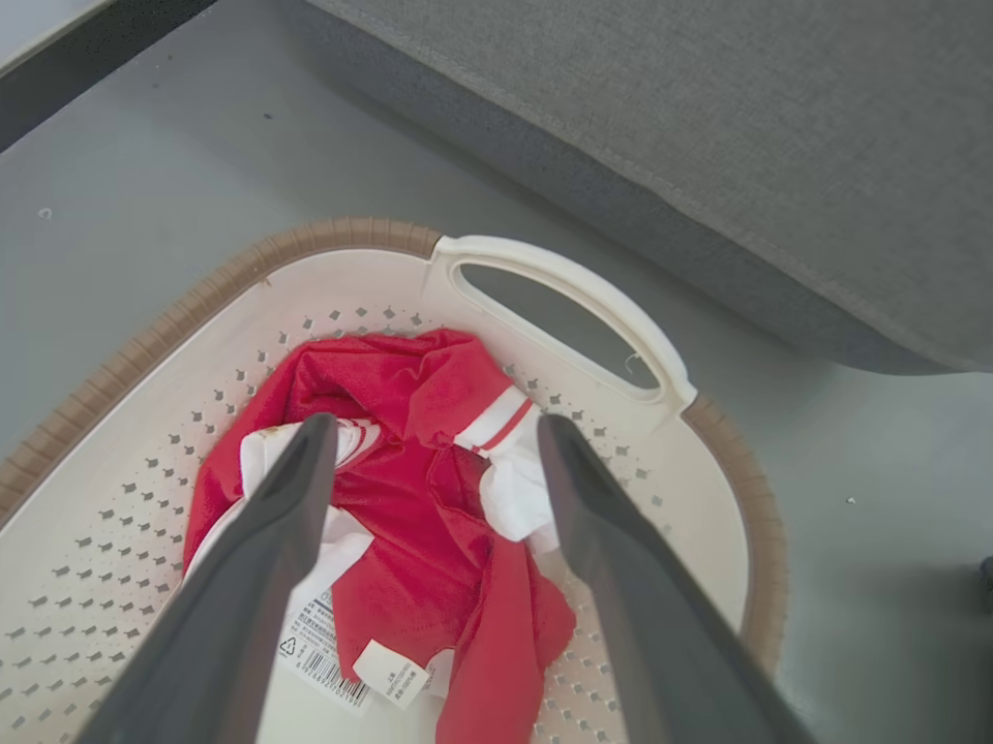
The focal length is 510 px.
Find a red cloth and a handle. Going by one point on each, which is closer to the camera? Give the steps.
Red cloth: pixel (446, 590), depth ~ 26.0 cm
Handle: pixel (506, 254), depth ~ 18.4 cm
Compare the depths: 18.4 < 26.0
Closer: handle
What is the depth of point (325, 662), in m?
0.256
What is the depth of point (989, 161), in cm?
18.1
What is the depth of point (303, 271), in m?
0.197
